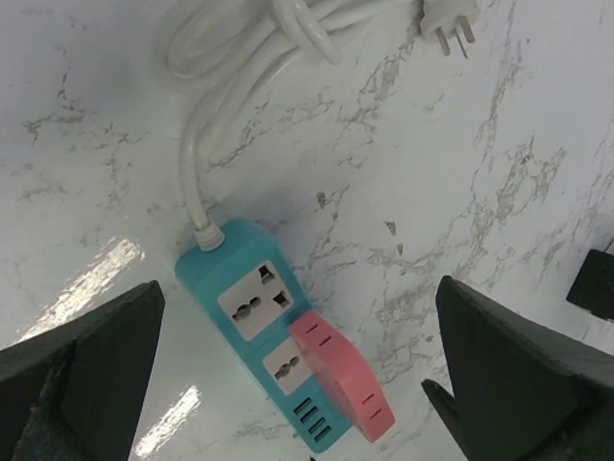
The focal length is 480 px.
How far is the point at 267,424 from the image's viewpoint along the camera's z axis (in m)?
0.32

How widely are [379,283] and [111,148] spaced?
196 mm

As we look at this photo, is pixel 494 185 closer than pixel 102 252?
No

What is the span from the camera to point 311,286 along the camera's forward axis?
30.2cm

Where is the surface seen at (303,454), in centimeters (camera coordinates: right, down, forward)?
(-0.2, 16.1, 34.3)

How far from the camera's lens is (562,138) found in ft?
1.31

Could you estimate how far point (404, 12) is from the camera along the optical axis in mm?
282

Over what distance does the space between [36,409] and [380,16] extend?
262 mm

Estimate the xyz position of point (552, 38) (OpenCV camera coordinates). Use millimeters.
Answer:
(184, -144, 358)

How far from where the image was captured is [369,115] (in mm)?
290

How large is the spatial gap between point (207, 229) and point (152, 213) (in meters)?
0.03

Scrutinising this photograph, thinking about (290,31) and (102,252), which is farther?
(102,252)

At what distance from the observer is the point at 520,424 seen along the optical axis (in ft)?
0.29

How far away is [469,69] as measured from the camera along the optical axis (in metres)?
0.32

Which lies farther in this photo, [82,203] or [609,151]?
[609,151]

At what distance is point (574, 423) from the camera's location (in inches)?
2.78

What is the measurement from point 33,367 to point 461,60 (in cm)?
30.8

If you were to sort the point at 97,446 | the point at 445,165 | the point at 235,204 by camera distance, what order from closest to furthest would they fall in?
the point at 97,446 → the point at 235,204 → the point at 445,165

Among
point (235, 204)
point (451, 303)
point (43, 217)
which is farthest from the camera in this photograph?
point (235, 204)

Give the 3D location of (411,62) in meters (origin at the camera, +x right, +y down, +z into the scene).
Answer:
(0.064, -0.103, 0.295)

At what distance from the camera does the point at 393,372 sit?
0.37 metres

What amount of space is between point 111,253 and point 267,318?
85 mm

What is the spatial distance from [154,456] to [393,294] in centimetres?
18.6
